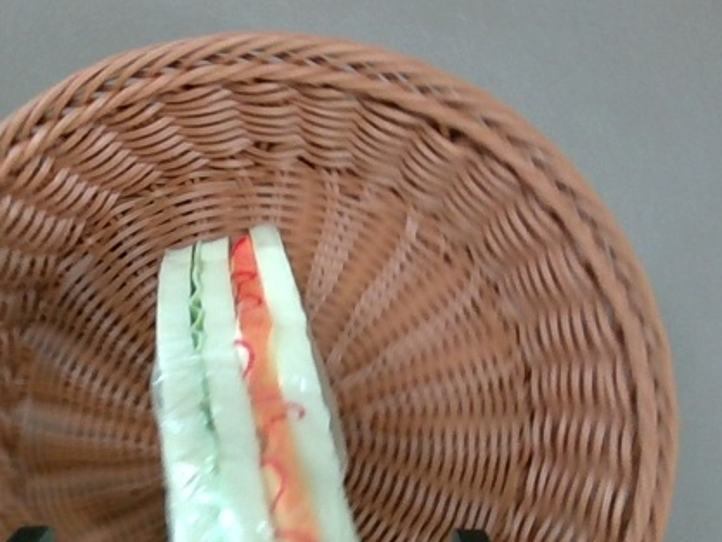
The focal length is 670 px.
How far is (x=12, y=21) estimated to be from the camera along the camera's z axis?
0.900 ft

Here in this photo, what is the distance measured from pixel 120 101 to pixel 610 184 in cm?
19.7

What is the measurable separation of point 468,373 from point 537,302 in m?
0.040

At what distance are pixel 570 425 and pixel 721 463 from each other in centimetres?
8.4

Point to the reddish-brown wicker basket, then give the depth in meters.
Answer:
(496, 333), 0.279 meters

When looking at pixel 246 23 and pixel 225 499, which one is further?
pixel 246 23

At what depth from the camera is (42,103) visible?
0.219 metres

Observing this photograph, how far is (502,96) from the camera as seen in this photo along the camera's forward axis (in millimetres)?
287

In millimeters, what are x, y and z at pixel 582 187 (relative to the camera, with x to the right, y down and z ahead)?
(75, -28, 237)

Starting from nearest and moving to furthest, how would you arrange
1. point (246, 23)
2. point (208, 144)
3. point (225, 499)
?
point (225, 499)
point (208, 144)
point (246, 23)

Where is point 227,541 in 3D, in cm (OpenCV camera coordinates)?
(-3.5, 7.0, 16.7)

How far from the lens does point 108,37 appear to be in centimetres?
27.7

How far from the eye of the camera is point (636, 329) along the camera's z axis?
0.239 meters

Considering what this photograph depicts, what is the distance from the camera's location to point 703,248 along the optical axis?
0.295 metres

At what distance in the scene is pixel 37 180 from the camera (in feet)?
0.761

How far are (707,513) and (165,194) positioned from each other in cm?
27.0

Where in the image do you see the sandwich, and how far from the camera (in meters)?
(253, 454), 0.186 meters

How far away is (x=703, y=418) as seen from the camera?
0.297 metres

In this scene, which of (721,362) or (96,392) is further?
(721,362)
